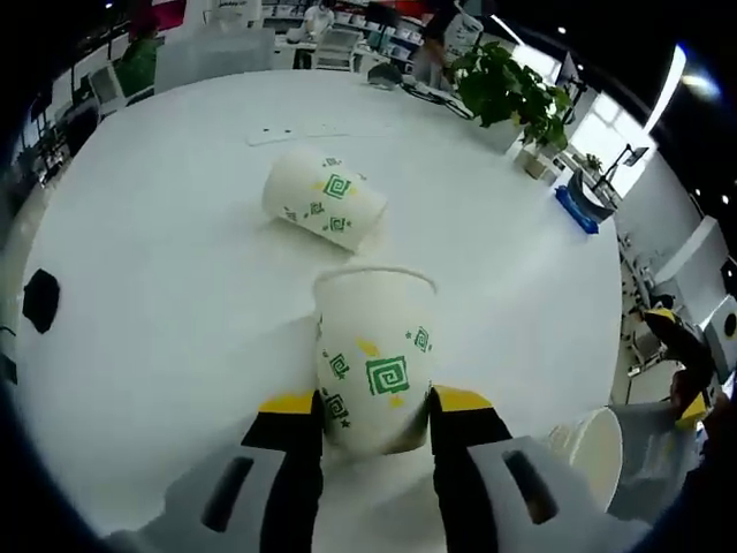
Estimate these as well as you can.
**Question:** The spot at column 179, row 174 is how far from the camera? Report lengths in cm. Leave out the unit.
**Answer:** 20

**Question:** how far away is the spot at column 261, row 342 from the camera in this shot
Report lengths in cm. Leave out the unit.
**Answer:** 14

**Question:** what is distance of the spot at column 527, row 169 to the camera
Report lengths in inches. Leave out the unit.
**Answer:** 21

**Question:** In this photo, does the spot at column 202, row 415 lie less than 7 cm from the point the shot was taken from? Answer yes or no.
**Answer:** no

